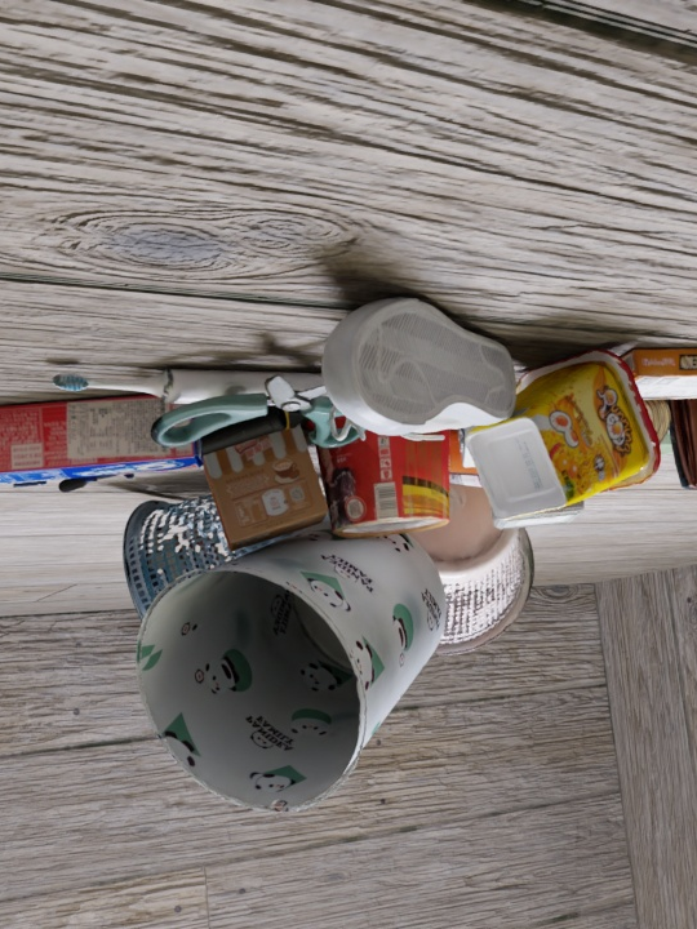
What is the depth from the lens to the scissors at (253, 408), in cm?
91.6
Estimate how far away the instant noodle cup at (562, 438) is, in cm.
94.1
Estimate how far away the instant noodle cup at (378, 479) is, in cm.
109.4
